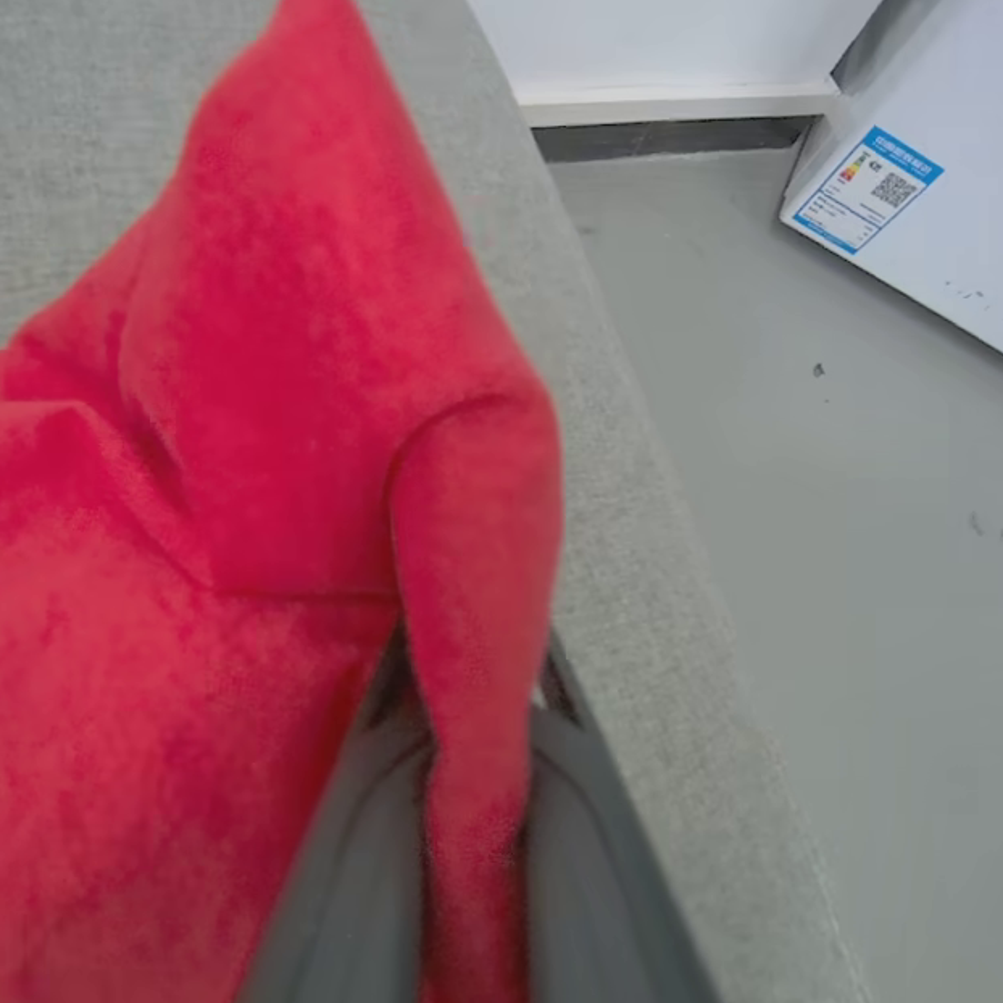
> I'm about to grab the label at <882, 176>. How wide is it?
I'd put it at 7.5 cm.
